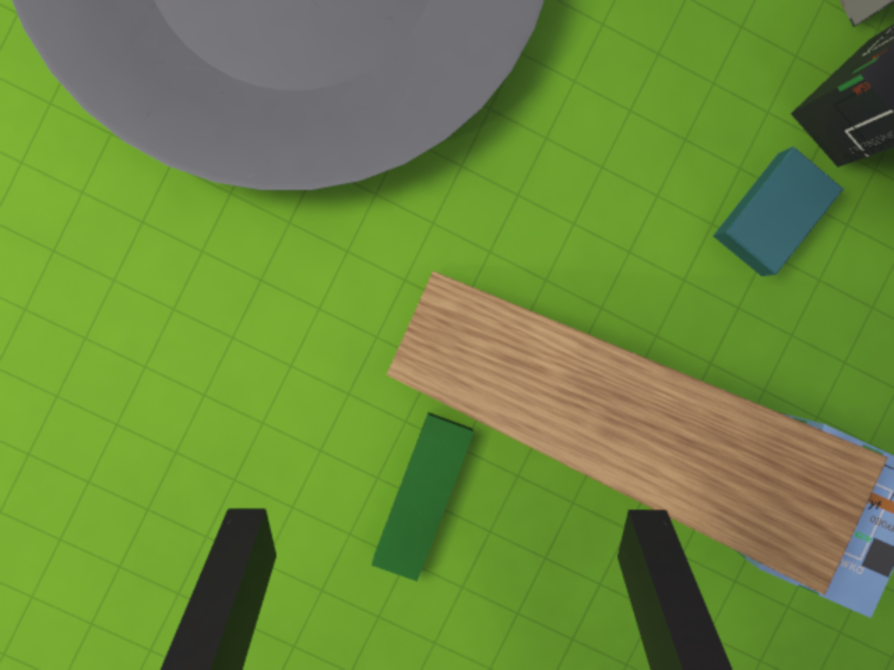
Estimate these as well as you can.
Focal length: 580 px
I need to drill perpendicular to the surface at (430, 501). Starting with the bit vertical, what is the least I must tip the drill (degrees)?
0

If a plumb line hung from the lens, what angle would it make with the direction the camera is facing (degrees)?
3

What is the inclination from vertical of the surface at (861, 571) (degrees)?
90

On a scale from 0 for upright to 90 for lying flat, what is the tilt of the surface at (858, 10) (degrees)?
11

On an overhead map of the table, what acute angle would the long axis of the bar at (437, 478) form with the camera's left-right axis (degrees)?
69

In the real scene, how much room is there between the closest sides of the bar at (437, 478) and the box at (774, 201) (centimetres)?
15.0

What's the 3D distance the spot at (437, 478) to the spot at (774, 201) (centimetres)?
20.3

